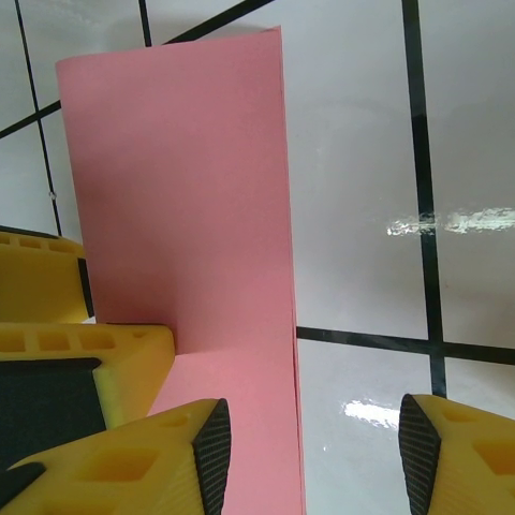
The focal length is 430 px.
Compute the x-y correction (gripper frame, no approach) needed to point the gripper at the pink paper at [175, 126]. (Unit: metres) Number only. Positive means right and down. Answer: [-0.048, -0.049]
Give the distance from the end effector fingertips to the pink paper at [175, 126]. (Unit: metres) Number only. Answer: 0.109
